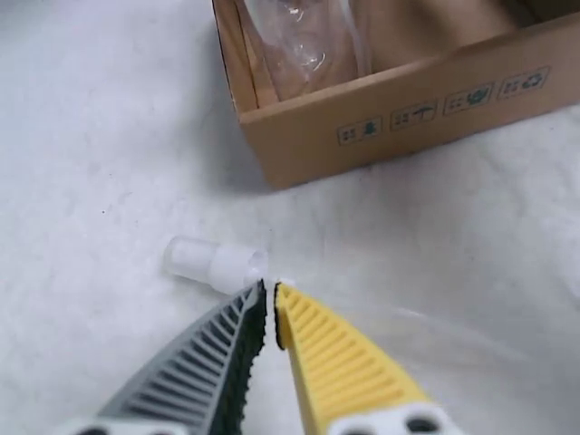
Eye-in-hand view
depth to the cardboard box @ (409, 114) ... 16.8 cm
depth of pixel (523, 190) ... 17.6 cm
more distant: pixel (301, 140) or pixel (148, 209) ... pixel (148, 209)
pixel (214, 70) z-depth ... 24.6 cm
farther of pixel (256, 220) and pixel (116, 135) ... pixel (116, 135)
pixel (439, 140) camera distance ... 18.8 cm
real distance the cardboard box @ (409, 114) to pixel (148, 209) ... 13.4 cm
